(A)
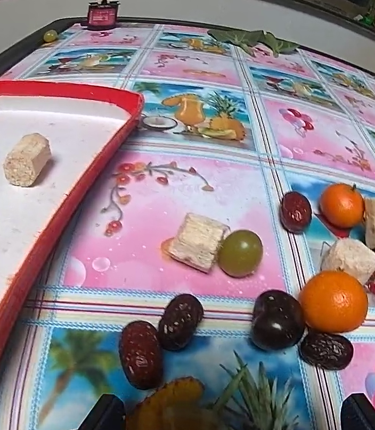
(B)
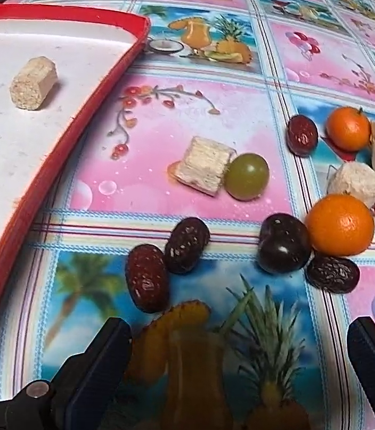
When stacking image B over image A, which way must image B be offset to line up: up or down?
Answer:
down
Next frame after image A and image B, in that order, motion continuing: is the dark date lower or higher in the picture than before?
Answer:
higher
